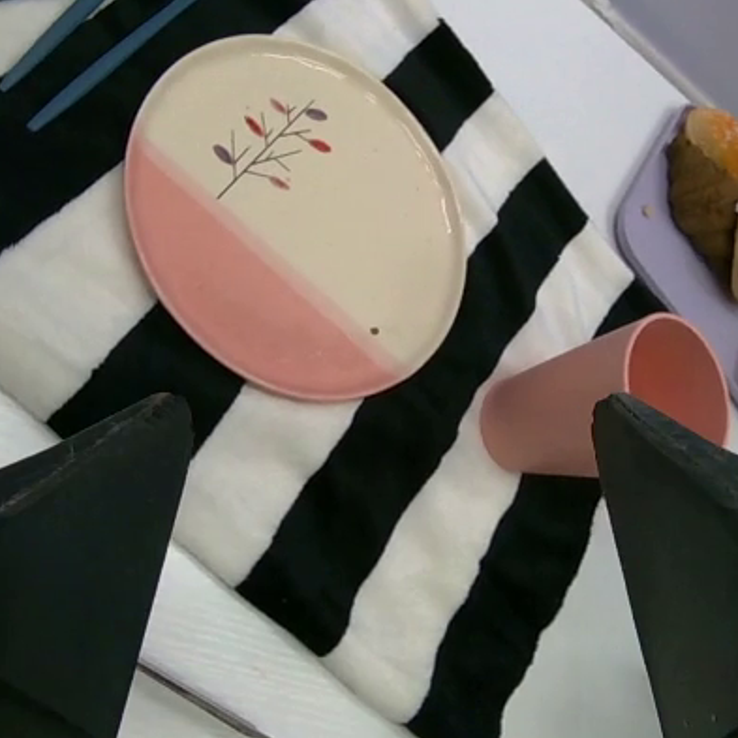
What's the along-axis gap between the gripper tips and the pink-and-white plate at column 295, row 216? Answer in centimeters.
22.0cm

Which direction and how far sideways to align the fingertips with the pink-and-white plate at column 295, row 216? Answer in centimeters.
6.1cm to the left

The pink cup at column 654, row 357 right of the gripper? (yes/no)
yes

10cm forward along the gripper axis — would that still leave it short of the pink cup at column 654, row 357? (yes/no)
yes

